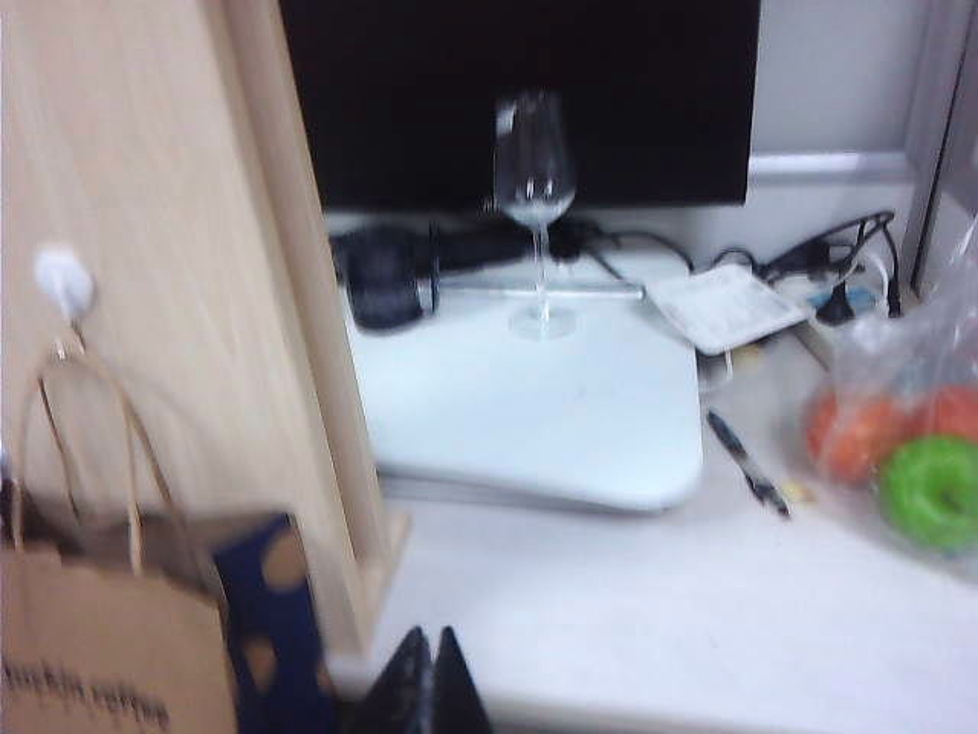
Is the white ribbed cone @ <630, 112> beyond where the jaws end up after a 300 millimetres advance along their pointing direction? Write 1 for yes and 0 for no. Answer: I can't spot any white ribbed cone.
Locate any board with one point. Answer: <155, 182>
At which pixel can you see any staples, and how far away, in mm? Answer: I don't see the staples anywhere in the frame.
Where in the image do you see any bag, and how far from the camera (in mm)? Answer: <92, 656>, 364 millimetres
